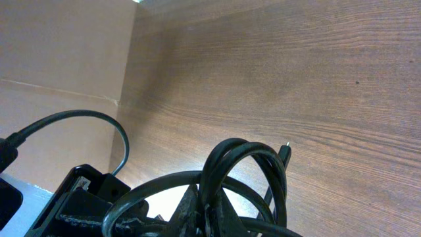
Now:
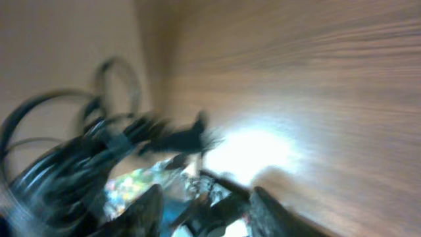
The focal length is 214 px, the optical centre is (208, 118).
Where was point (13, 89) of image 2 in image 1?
out of view
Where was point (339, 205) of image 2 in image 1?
out of view
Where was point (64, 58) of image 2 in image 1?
[36, 54]
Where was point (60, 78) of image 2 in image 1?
[21, 72]
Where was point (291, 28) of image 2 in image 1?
[293, 108]
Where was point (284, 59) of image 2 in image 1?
[279, 132]
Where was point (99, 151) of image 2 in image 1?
moved
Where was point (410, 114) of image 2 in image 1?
[388, 213]
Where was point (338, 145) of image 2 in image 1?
[316, 228]
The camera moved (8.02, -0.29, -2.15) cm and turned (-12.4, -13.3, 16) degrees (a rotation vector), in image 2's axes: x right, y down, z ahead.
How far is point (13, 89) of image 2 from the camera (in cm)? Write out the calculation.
Same point in image 1: out of view, so can't triangulate
Depth by eye ≈ 69.8 cm
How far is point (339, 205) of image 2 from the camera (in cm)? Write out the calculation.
Same point in image 1: out of view, so can't triangulate
Depth by eye ≈ 36.1 cm
